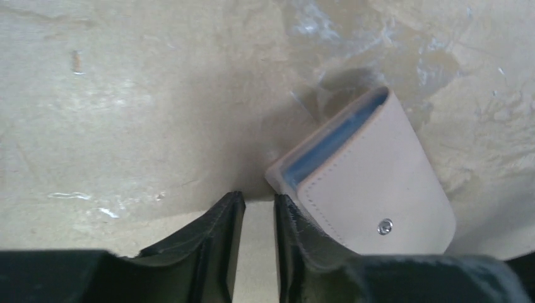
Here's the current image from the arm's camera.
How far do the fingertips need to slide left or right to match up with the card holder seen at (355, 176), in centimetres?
4.7 centimetres to the right

